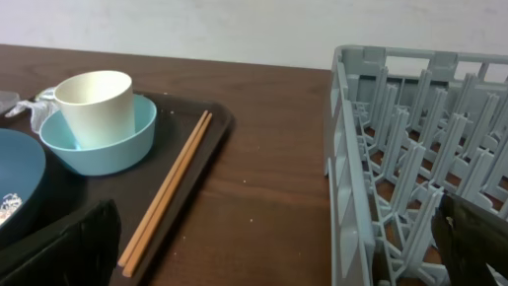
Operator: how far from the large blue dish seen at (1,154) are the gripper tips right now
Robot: 36.0 cm in a straight line.
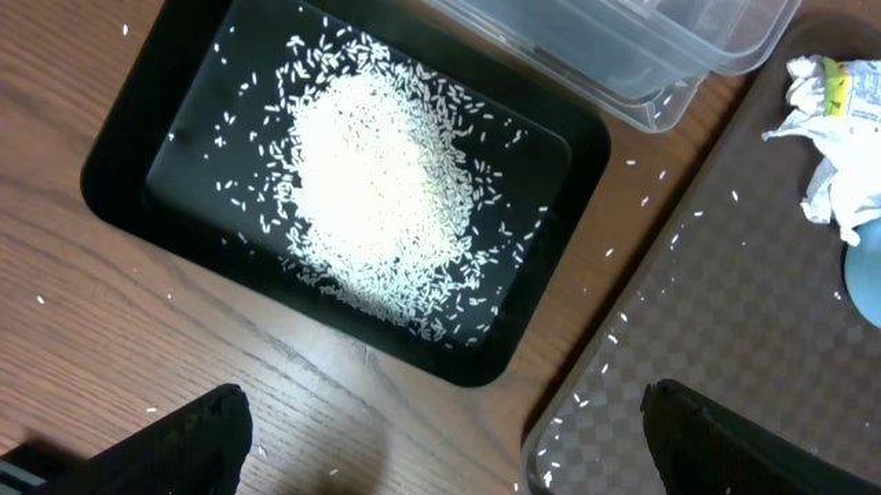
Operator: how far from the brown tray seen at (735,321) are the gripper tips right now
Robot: 31.0 cm in a straight line.
